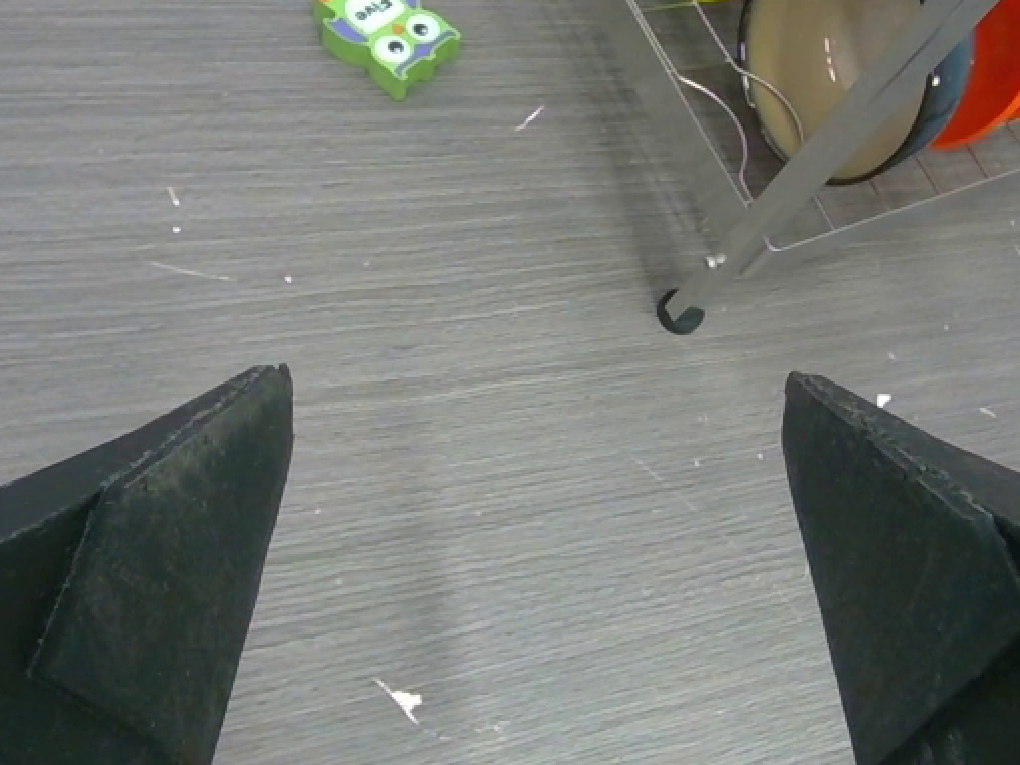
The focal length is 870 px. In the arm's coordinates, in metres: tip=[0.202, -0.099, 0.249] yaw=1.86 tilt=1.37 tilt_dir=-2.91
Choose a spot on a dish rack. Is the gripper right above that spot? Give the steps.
Dish rack: at (778, 217)
Where the gripper would land: (390, 597)
Offset right in the picture: about 0.134 m
Offset up in the picture: about 0.137 m
Picture right, in the arm's axes = (cos(yaw), sin(yaw)) = (cos(1.86), sin(1.86)) = (-0.285, 0.958)
Picture up, in the arm's axes = (-sin(yaw), cos(yaw)) = (-0.958, -0.285)
Move = offset right * picture right + offset up * picture up = 0.134 * (-0.285, 0.958) + 0.137 * (-0.958, -0.285) = (-0.169, 0.089) m
New position = tip + move = (0.202, -0.099) + (-0.169, 0.089) = (0.033, -0.010) m
Length of the move = sqrt((-0.169)^2 + 0.089^2) = 0.191 m
Lined up (within 0.02 m)? 0.191 >= 0.02, so no
